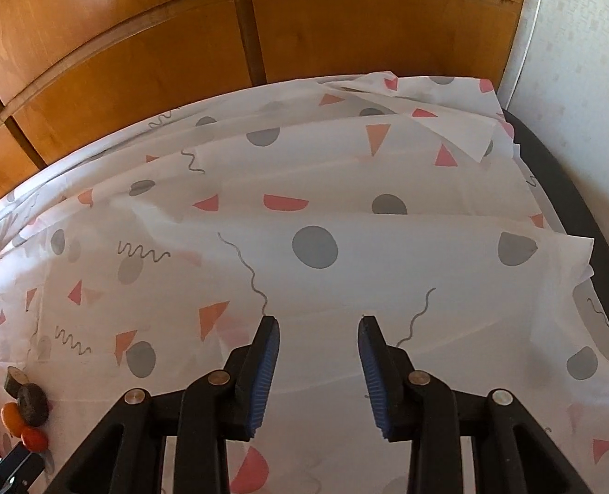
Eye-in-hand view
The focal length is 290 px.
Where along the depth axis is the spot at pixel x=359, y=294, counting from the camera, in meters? 0.190 meters or so.
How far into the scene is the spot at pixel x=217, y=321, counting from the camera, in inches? That's 7.8 inches.
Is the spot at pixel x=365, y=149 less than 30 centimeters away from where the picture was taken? yep
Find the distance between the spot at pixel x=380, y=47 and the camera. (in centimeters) It's 28.7 centimeters away.
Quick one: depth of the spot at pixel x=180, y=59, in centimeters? It's 26.1 centimeters away.
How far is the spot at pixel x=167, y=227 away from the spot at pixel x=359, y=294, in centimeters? Looks like 16.9 centimeters.
